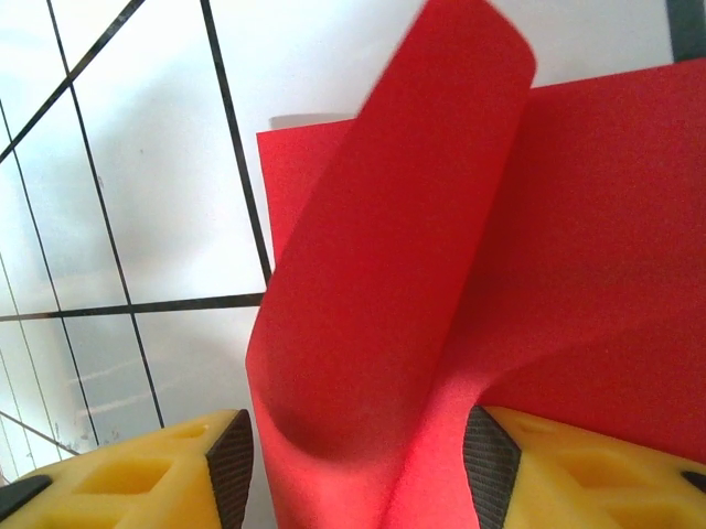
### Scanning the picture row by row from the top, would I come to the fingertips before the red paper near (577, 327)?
no

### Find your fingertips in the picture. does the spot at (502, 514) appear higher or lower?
lower

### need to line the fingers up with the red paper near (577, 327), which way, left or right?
right

